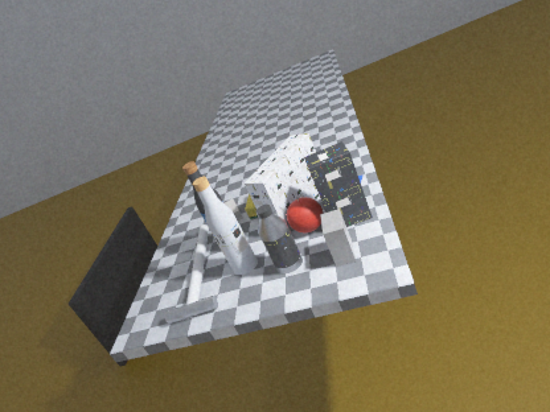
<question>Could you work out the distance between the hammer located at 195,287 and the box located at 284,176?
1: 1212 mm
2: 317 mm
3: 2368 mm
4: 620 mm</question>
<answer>2</answer>
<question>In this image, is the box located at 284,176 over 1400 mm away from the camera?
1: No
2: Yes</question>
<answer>1</answer>
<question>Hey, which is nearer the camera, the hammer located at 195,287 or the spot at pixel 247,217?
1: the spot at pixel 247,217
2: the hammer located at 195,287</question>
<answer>2</answer>
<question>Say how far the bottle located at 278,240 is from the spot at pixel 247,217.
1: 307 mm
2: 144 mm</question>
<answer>1</answer>
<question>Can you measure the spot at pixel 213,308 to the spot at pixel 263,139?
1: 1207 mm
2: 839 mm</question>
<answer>2</answer>
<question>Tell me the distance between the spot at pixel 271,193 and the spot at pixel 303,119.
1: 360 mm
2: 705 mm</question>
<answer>2</answer>
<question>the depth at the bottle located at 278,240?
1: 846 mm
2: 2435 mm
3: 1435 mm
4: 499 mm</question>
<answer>1</answer>
